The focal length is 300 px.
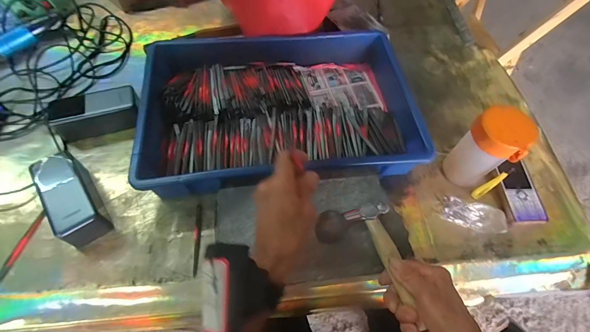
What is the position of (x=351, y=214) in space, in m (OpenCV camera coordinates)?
(0.073, 0.062, 0.388)

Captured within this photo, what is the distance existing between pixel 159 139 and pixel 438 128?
487mm

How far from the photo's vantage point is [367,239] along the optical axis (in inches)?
15.20

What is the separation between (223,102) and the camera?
1.686 feet

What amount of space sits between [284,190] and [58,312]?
1.137ft

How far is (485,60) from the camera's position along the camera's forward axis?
2.074ft

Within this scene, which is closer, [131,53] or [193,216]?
[193,216]

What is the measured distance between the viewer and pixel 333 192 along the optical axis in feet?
1.379

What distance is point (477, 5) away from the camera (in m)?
1.111

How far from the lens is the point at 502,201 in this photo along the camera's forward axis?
0.479 meters

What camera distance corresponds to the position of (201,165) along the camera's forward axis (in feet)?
1.514

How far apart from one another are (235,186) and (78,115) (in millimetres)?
272

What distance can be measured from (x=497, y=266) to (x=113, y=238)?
547 mm

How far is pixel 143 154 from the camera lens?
42.0 centimetres

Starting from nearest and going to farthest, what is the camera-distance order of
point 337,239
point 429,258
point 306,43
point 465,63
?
point 337,239, point 429,258, point 306,43, point 465,63

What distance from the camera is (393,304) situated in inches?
12.91

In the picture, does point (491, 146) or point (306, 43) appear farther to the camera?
point (306, 43)

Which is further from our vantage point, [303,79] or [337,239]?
[303,79]

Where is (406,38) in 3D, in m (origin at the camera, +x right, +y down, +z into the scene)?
(0.249, -0.284, 0.673)

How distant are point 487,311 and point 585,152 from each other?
80.6 centimetres

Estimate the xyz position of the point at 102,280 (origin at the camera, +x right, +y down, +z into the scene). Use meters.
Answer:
(-0.254, 0.151, 0.399)

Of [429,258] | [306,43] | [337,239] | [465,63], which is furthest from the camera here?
[465,63]

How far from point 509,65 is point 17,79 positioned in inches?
53.19
